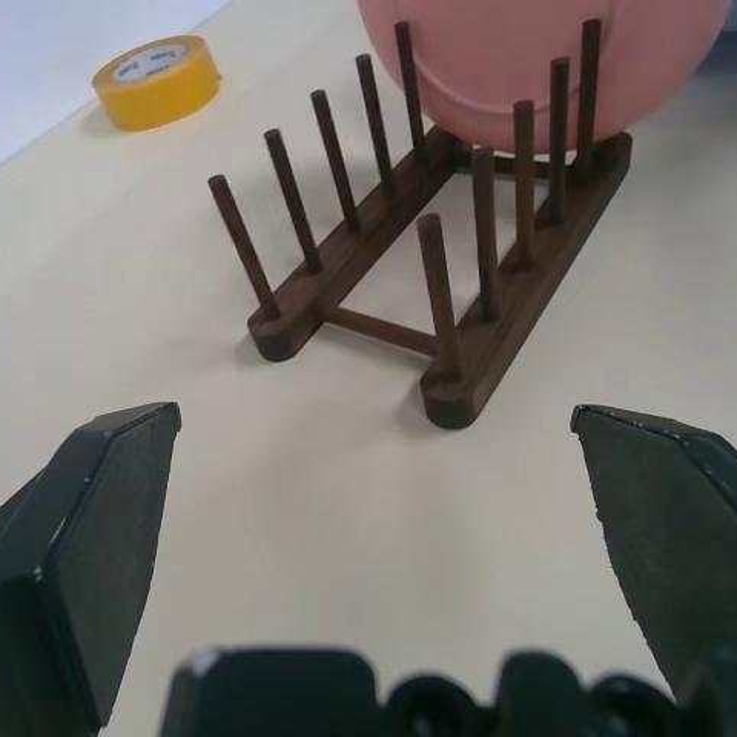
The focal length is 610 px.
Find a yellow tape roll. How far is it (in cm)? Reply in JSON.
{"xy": [161, 80], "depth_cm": 47.4}
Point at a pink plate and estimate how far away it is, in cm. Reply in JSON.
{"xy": [485, 52], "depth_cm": 26.9}
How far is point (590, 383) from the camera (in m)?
0.226
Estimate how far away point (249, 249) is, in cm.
24.0
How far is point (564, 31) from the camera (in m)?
0.243
